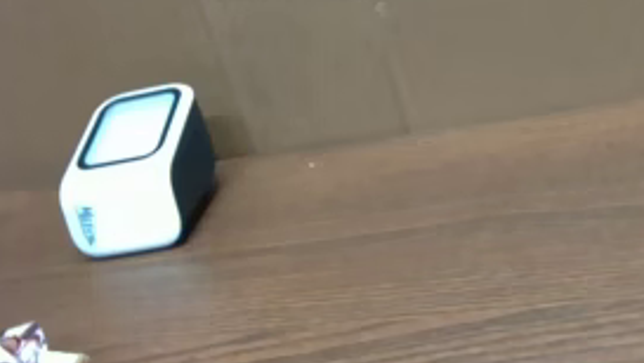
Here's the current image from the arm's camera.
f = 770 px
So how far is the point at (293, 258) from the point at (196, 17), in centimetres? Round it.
about 25 centimetres
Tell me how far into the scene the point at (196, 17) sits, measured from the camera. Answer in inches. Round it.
about 26 inches
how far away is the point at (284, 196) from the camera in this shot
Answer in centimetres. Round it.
about 61 centimetres
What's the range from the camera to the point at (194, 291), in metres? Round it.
about 0.52 metres
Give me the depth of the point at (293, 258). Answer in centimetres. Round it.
about 52 centimetres
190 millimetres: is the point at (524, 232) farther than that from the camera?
yes
